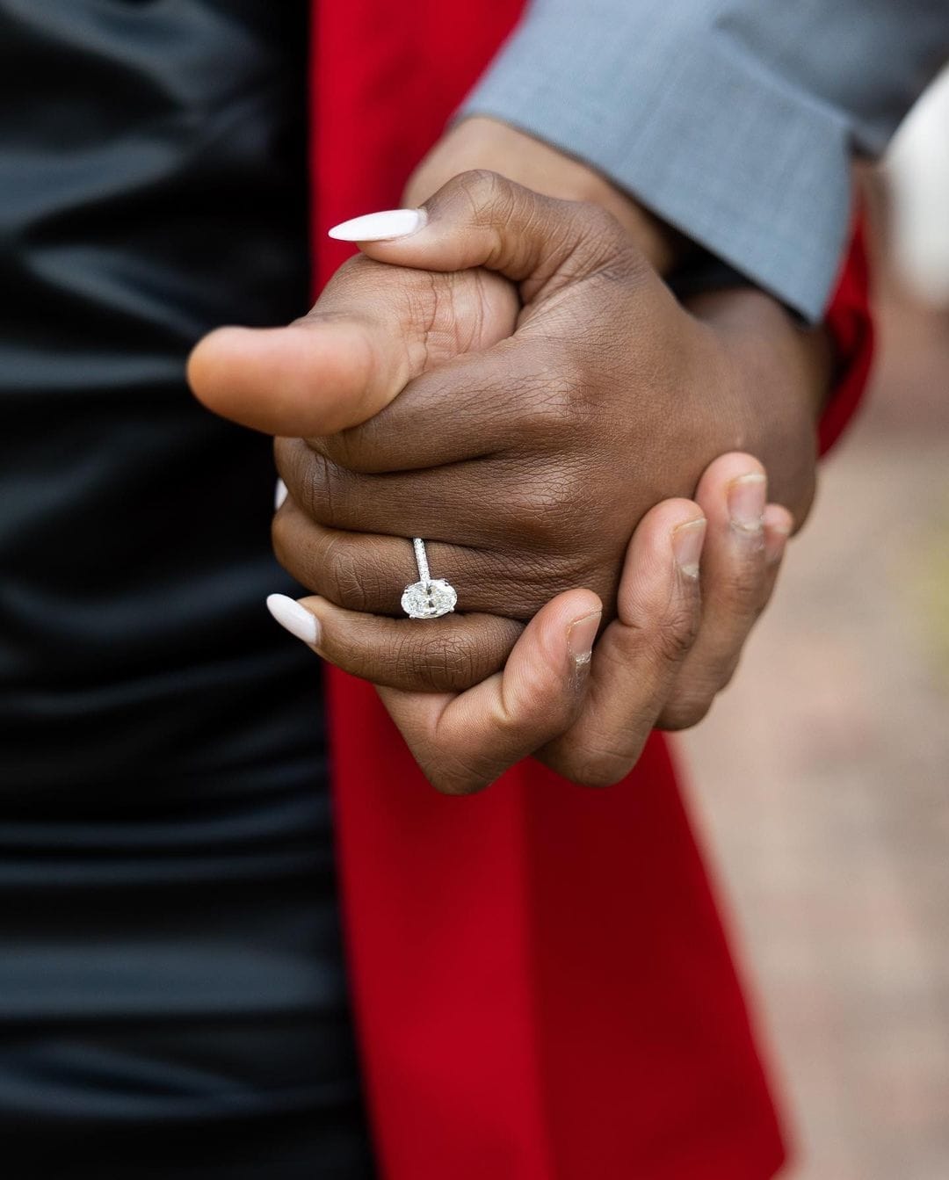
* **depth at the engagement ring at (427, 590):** 451 mm.
